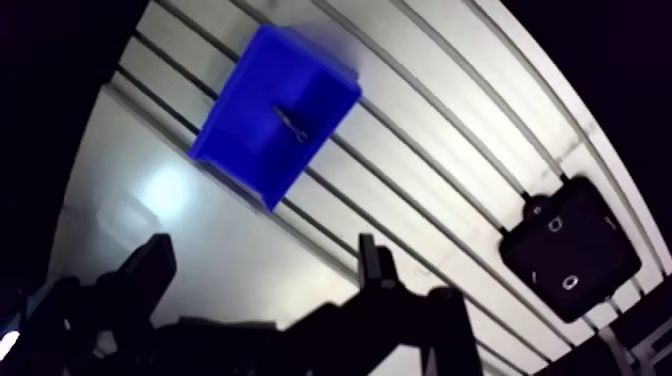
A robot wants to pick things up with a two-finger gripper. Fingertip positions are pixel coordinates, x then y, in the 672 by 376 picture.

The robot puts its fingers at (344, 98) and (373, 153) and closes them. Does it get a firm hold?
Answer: No

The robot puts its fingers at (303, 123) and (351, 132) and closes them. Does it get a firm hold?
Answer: Yes

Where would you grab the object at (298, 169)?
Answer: [[300, 118], [328, 171]]

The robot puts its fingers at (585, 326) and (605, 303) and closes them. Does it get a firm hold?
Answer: No

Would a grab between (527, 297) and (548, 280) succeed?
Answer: Yes

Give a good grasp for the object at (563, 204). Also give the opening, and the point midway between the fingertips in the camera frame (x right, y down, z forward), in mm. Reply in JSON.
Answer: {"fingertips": [[607, 229], [623, 215]], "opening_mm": 29, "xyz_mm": [370, 31, 400]}

